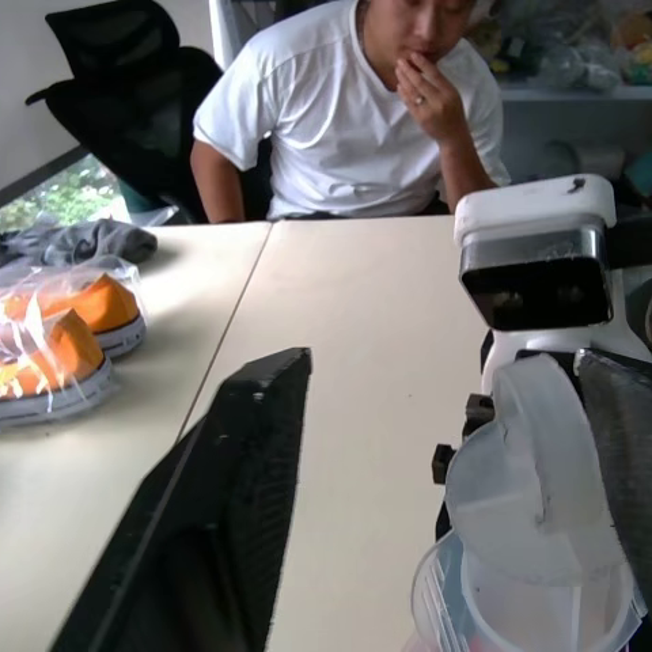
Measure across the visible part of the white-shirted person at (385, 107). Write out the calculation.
Real size ≈ 56.3 cm
Edge pixels: (196, 116), (502, 102)
Size in the image = √((502 − 196)² + (116 − 102)²) = 306 px
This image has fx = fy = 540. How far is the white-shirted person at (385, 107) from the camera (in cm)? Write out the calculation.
Distance from the camera = focal length × real size / size in the image = 540 × 56.3 / 306 = 99.4 cm
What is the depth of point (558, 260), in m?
0.15
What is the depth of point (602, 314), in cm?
16.4
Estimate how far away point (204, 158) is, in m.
1.00
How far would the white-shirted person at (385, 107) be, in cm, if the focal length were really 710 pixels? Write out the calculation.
Distance from the camera = focal length × real size / size in the image = 710 × 56.3 / 306 = 130.6 cm
